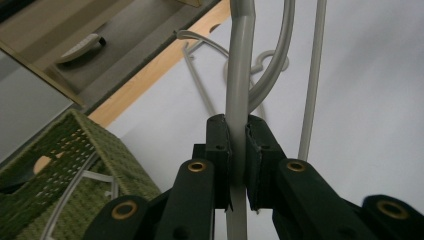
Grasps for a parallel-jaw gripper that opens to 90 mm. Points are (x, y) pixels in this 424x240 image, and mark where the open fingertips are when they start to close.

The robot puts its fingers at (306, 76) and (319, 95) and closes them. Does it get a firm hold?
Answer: No

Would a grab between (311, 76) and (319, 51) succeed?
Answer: Yes

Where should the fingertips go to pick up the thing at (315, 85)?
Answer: [[298, 85], [327, 86]]

